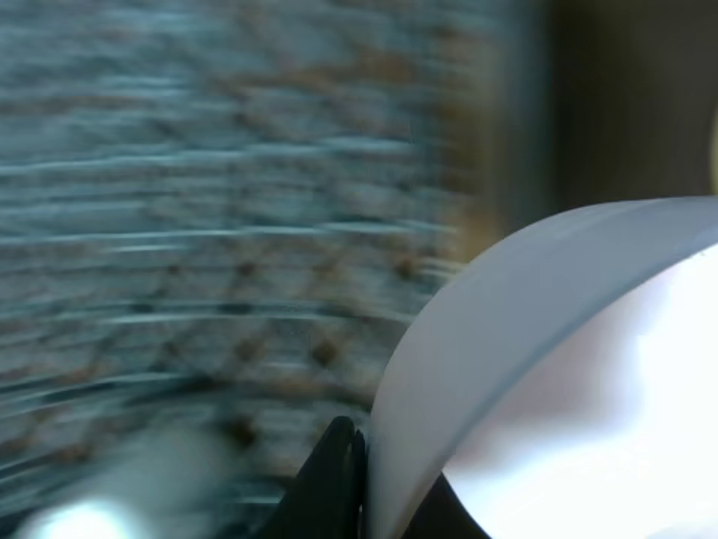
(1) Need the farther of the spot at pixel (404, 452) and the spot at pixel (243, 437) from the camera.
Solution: the spot at pixel (243, 437)
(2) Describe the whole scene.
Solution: A pale, rounded object with a brightly lit interior fills the lower right, with dark pointed gripper tips beside it at the bottom. Behind it is a motion-blurred surface with bluish-grey horizontal streaks and brownish patches. The upper right is dark, and there is a bright glare at the lower left.
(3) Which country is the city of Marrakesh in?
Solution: Marrakesh is in Morocco.
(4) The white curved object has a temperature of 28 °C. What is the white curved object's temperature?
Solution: The white curved object's temperature is 28 °C.
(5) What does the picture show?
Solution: A white, curved, bowl-like object sits by dark gripper tips, in front of a blurred, streaky background.
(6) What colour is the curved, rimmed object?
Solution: White to pale grey
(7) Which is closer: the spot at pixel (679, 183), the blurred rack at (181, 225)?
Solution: the spot at pixel (679, 183)
